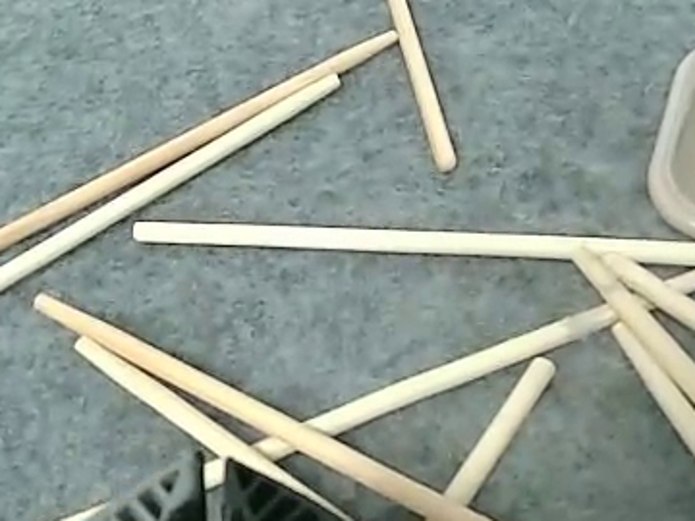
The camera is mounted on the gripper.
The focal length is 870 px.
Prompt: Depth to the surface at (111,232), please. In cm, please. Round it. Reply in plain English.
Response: The surface at (111,232) lies at roughly 22 cm from the camera.

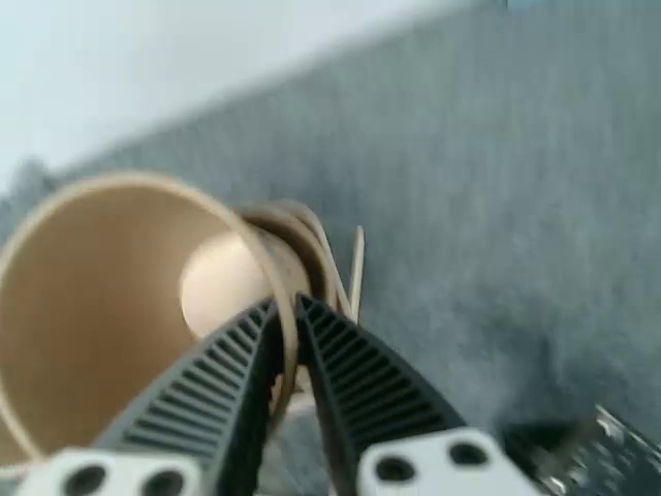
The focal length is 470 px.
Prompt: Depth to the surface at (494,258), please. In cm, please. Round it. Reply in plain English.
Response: The surface at (494,258) lies at roughly 36 cm from the camera.

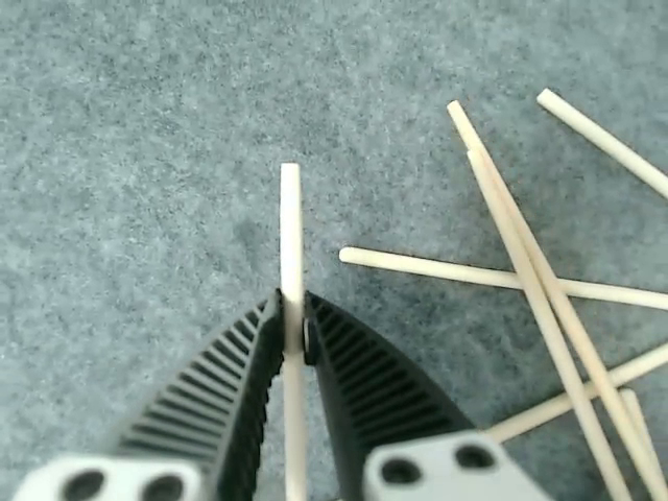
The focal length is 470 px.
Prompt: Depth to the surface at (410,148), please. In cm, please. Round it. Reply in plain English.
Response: The surface at (410,148) lies at roughly 17 cm from the camera.

